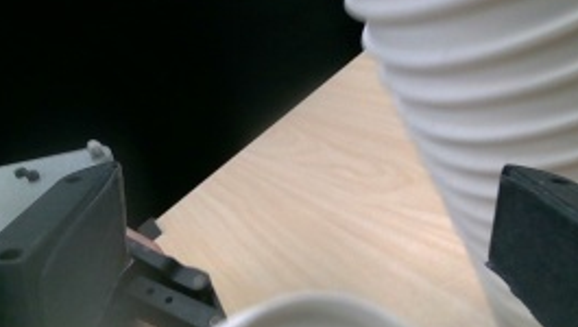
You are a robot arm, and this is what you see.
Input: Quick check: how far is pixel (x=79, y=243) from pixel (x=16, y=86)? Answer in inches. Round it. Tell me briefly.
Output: About 43 in.
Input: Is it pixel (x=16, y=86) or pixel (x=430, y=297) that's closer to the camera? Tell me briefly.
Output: Pixel (x=430, y=297) is closest.
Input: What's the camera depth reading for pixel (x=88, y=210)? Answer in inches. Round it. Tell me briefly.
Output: Its depth is about 3 in.
